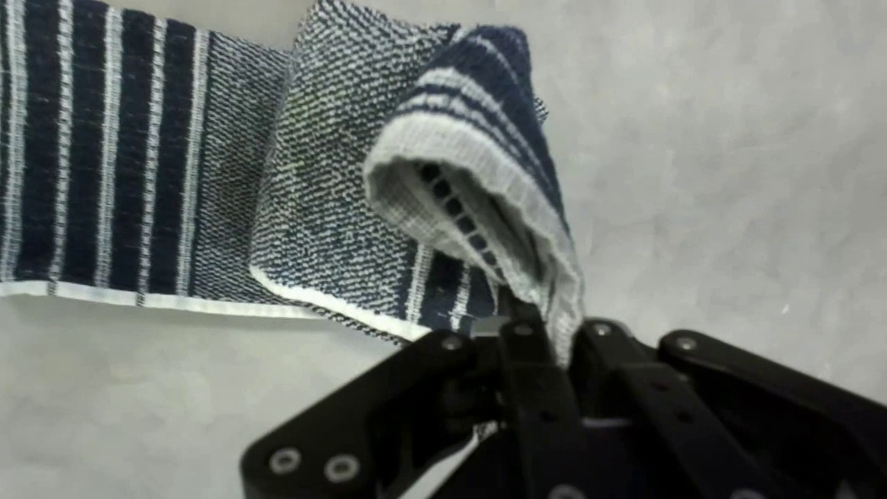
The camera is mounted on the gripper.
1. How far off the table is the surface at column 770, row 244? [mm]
0
